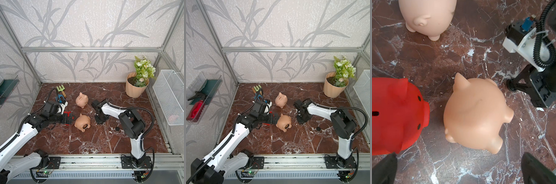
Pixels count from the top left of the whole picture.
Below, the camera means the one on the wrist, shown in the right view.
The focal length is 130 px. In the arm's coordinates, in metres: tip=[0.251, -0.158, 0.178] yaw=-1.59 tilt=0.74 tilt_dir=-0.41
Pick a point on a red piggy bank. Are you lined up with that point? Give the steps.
Red piggy bank: at (372, 116)
Going straight down, the gripper lands at: (430, 133)
Gap right in the image ≈ -0.077 m
Gap up in the image ≈ 0.031 m
Image right, in the arm's axes = (cos(yaw), sin(yaw)) = (cos(-1.59), sin(-1.59)) = (-0.019, -1.000)
Image up, in the arm's axes = (-sin(yaw), cos(yaw)) = (1.000, -0.019)
Move = gap right * image right + gap up * image up = -0.077 * (-0.019, -1.000) + 0.031 * (1.000, -0.019) = (0.032, 0.076) m
Goal = tip + move = (0.251, -0.158) + (0.032, 0.076) = (0.283, -0.082) m
Length of the move = sqrt(0.032^2 + 0.076^2) = 0.082 m
Lined up (within 0.02 m)? 0.082 >= 0.02, so no
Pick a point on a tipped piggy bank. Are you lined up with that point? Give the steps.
Tipped piggy bank: at (475, 114)
Going straight down, the gripper lands at: (430, 133)
Gap right in the image ≈ 0.049 m
Gap up in the image ≈ 0.032 m
Image right, in the arm's axes = (cos(yaw), sin(yaw)) = (cos(-1.59), sin(-1.59)) = (-0.019, -1.000)
Image up, in the arm's axes = (-sin(yaw), cos(yaw)) = (1.000, -0.019)
Move = gap right * image right + gap up * image up = 0.049 * (-0.019, -1.000) + 0.032 * (1.000, -0.019) = (0.031, -0.050) m
Goal = tip + move = (0.251, -0.158) + (0.031, -0.050) = (0.282, -0.208) m
Length of the move = sqrt(0.031^2 + (-0.050)^2) = 0.059 m
Lined up (within 0.02 m)? 0.059 >= 0.02, so no
